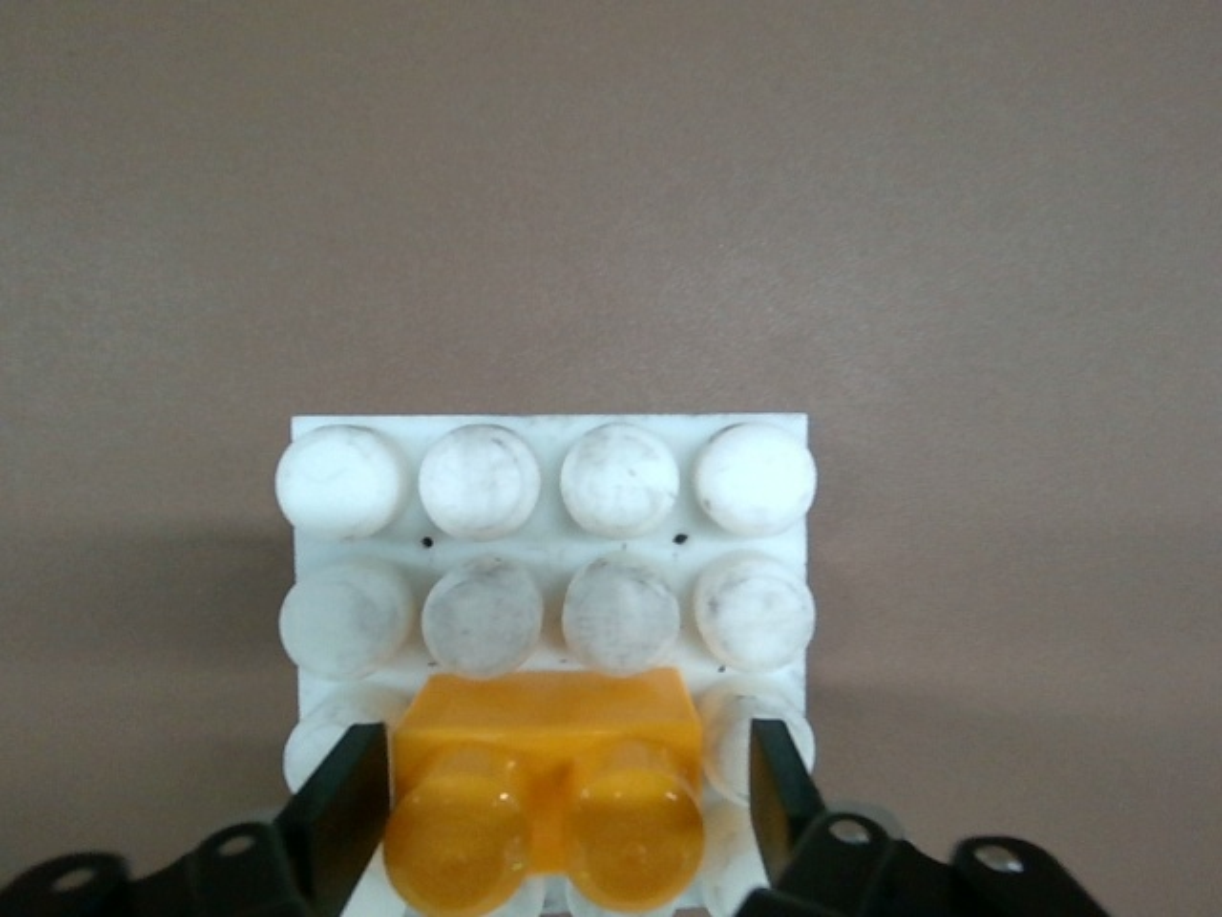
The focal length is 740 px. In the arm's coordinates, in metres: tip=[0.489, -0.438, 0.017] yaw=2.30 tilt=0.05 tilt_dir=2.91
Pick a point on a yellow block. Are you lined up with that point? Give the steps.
Yellow block: at (541, 793)
Spot straight below the gripper: (570, 746)
Gap right in the image ≈ -0.005 m
Gap up in the image ≈ 0.002 m
Image right, in the arm's axes = (cos(yaw), sin(yaw)) = (cos(2.30), sin(2.30)) = (-0.666, 0.746)
Image up, in the arm's axes = (-sin(yaw), cos(yaw)) = (-0.746, -0.666)
Move = gap right × image right + gap up × image up = -0.005 × (-0.666, 0.746) + 0.002 × (-0.746, -0.666) = (0.002, -0.005) m
New position = tip + move = (0.489, -0.438) + (0.002, -0.005) = (0.491, -0.443) m
Length of the move = √(0.002² + (-0.005)²) = 0.005 m
Lined up (within 0.02 m)? 0.005 < 0.02, so yes
